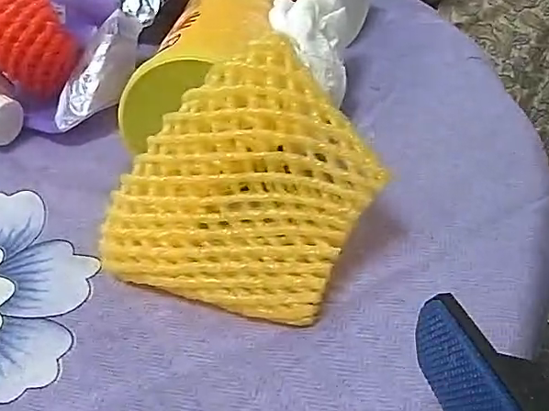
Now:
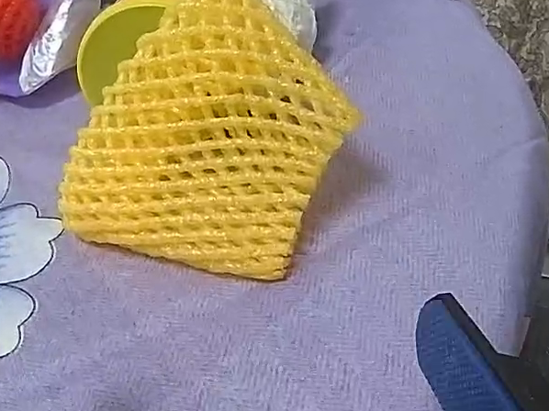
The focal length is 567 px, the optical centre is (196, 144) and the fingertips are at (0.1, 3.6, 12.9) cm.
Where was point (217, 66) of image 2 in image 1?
[259, 124]
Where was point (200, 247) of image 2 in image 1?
[235, 292]
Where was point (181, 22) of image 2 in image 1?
[226, 80]
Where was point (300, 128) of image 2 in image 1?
[334, 186]
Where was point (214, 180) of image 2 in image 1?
[251, 231]
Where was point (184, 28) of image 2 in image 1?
[230, 86]
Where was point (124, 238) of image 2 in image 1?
[162, 280]
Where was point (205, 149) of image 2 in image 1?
[243, 201]
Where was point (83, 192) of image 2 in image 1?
[124, 235]
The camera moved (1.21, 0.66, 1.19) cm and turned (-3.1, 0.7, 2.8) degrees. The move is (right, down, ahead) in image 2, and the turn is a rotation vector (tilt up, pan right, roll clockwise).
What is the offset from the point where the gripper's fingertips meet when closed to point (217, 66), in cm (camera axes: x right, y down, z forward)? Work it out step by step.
Match in image 1: (259, 124)
Lens distortion: small
Corrected for the turn = (259, 124) rotated by (3.1, -0.7, -2.8) degrees = (250, 90)
Disparity in x = 250 − 217 = 33 px
Pixels from centre = 250 − 196 = 54 px
Depth = (focal length × move right − pixels from centre × move ahead) / disparity = (567 × 1.21 − 54 × 1.19) / 33 = (686.07 − 64.26) / 33 = 621.81 / 33 = 18.8 cm
Right of the camera = (x − centre x) × depth / focal length = (217 − 196) × 18.8 / 567 = 0.7 cm
Down from the camera = (y − centre y) × depth / focal length = (66 − 144) × 18.8 / 567 = -2.6 cm
From the fingertips = (right, down, depth) − fingertips = (0.7, -2.6, 18.8) − (0.1, 3.6, 12.9) = (0.6, -6.2, 5.9) cm
Is that point where the fingertips would close? no
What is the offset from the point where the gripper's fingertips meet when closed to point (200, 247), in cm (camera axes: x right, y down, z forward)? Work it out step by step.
Match in image 1: (235, 292)
Lens distortion: small
Corrected for the turn = (235, 292) rotated by (3.1, -0.7, -2.8) degrees = (234, 258)
Disparity in x = 234 − 200 = 34 px
Pixels from centre = 234 − 196 = 38 px
Depth = (focal length × move right − pixels from centre × move ahead) / disparity = (567 × 1.21 − 38 × 1.19) / 34 = (686.07 − 45.22) / 34 = 640.85 / 34 = 18.8 cm
Right of the camera = (x − centre x) × depth / focal length = (200 − 196) × 18.8 / 567 = 0.1 cm
Down from the camera = (y − centre y) × depth / focal length = (247 − 144) × 18.8 / 567 = 3.4 cm
From the fingertips = (right, down, depth) − fingertips = (0.1, 3.4, 18.8) − (0.1, 3.6, 12.9) = (0.0, -0.2, 5.9) cm
Is that point where the fingertips would close? no
